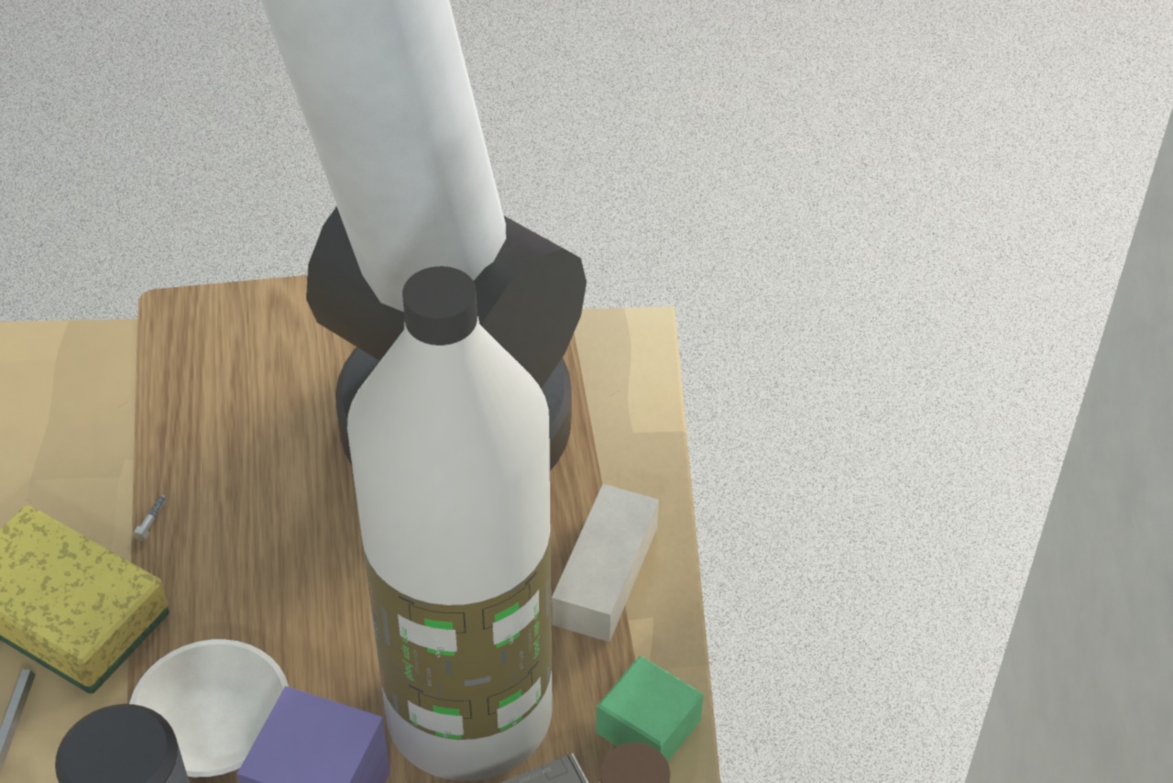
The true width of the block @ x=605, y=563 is 1.5in.
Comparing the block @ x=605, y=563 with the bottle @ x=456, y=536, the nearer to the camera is the bottle.
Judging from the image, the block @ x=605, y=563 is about 3.4in long.
